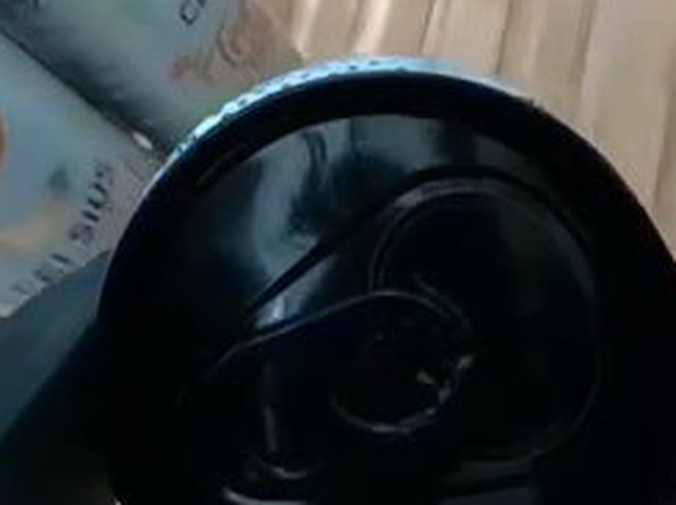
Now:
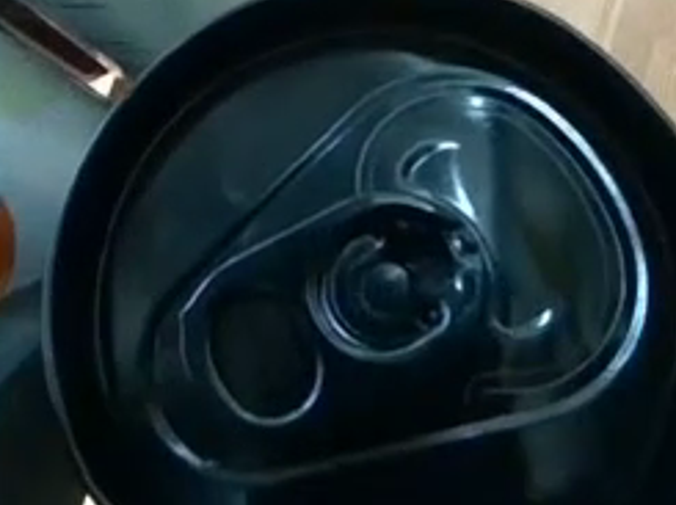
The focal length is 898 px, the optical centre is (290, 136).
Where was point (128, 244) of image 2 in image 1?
moved
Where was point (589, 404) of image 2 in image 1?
moved
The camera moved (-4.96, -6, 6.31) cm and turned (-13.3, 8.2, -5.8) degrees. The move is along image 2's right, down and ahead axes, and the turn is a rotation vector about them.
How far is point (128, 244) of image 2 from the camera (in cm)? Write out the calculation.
Match in image 1: it moved, so can't triangulate
Depth by eye ≈ 8.4 cm
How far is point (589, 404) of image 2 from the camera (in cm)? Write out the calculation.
Match in image 1: it moved, so can't triangulate
Depth by eye ≈ 7.6 cm
